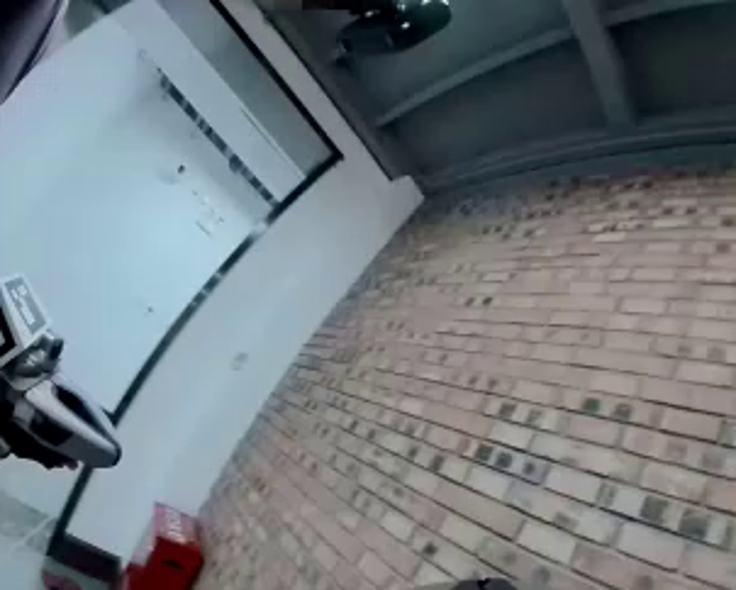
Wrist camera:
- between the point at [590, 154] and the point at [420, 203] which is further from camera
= point at [420, 203]
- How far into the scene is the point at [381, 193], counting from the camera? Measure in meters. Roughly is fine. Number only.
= 2.4
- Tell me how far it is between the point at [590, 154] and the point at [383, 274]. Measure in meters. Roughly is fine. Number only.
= 1.1
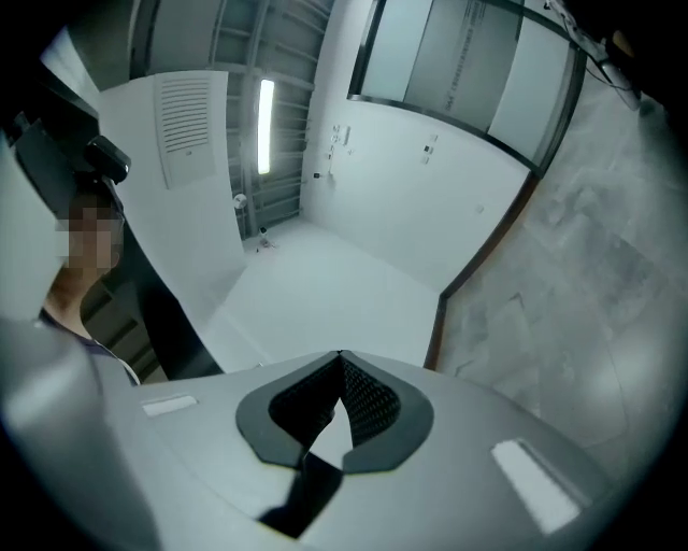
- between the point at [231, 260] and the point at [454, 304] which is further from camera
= point at [454, 304]
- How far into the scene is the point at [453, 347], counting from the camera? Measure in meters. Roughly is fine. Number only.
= 1.5
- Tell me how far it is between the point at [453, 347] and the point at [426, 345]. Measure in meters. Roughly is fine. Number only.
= 0.3
